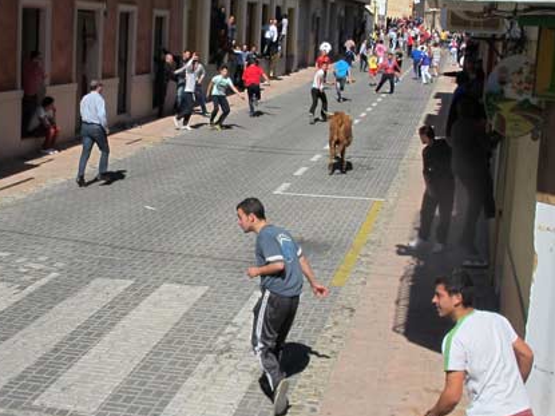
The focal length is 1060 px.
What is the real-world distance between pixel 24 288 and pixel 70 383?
2903 mm

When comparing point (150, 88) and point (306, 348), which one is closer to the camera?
point (306, 348)

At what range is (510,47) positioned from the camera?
10.7 m

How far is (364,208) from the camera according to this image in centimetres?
1676

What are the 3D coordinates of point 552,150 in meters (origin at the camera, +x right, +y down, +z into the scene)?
(1.82, -0.38, 7.15)

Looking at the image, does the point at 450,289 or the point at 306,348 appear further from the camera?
the point at 306,348

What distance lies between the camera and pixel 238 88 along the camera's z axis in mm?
37809

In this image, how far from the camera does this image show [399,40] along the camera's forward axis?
63.1 m

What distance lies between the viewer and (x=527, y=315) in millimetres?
7434

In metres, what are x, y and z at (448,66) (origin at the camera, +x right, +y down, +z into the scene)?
(7.86, -6.54, 49.43)

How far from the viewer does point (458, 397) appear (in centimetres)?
550

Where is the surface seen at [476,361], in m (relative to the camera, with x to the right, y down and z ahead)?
(1.02, 0.79, 5.52)

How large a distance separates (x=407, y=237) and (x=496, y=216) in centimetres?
244

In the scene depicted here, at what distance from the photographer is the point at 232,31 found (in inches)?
1459

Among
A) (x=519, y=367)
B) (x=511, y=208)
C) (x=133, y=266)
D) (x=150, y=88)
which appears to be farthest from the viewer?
(x=150, y=88)

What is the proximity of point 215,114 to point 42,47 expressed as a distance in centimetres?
612

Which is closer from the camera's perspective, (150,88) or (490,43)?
(490,43)

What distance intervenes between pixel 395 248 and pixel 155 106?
645 inches

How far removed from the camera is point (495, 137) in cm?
1279

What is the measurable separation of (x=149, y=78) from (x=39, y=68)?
7.84 metres

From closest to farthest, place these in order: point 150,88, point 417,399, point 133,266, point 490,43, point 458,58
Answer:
point 417,399, point 133,266, point 490,43, point 150,88, point 458,58

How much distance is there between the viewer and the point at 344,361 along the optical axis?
941 cm

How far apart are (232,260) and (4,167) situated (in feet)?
26.3
